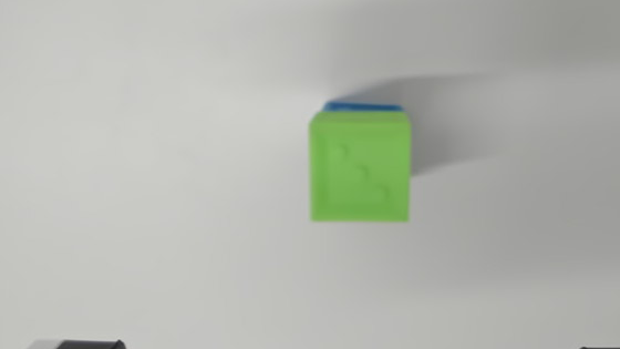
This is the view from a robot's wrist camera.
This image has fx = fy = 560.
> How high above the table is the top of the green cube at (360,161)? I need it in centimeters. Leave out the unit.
10.8
